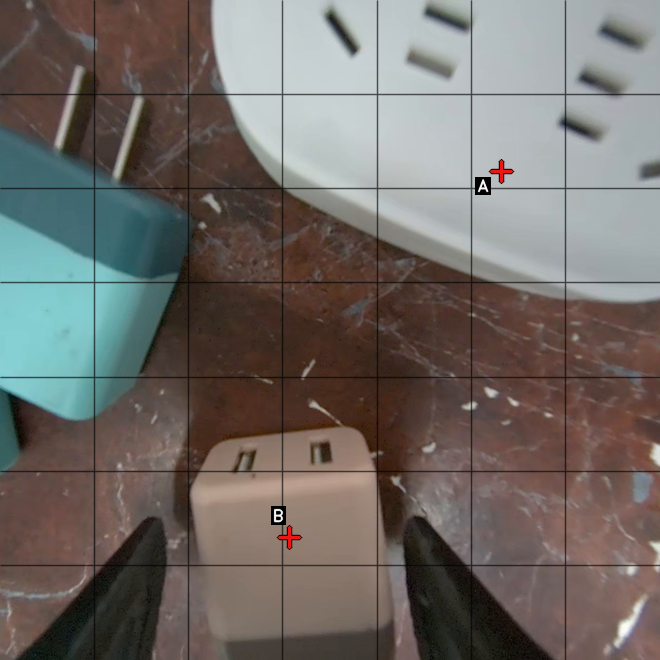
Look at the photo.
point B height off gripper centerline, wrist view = Up by 1.7 cm.
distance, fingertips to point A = 8.9 cm.
